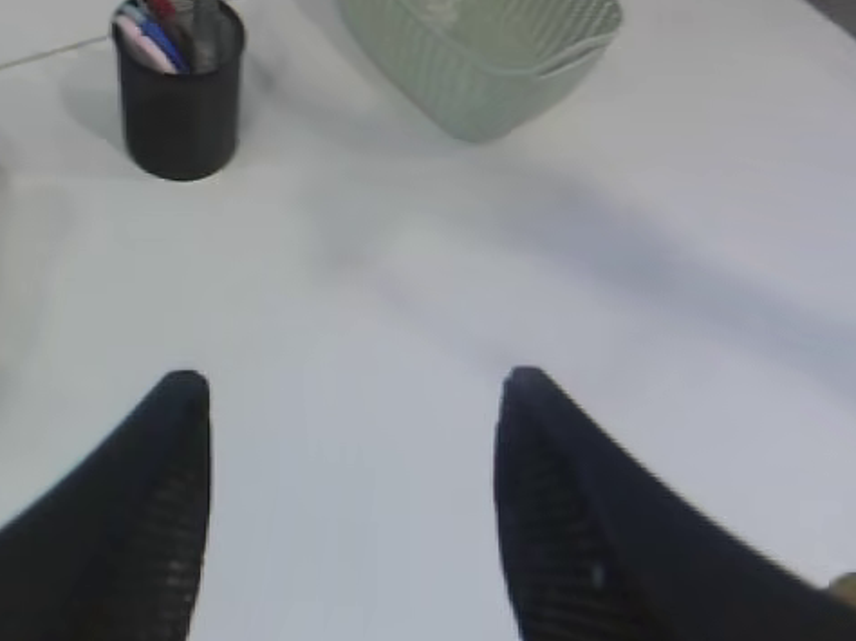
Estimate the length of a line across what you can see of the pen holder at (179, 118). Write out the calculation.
Physical size: about 7.6 cm
Edge pixels: (121, 100), (238, 86)
Apparent size = sqrt((238 - 121)^2 + (100 - 86)^2) = 118 px
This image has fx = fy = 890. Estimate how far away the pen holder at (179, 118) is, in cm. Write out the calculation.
Distance = focal length * physical size / apparent size = 890 * 7.6 / 118 = 57.3 cm
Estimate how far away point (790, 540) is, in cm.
52.6
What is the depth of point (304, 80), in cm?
69.9
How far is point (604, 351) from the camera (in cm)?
58.6
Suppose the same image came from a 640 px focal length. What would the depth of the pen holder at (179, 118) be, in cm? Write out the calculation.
Distance = focal length * physical size / apparent size = 640 * 7.6 / 118 = 41.2 cm
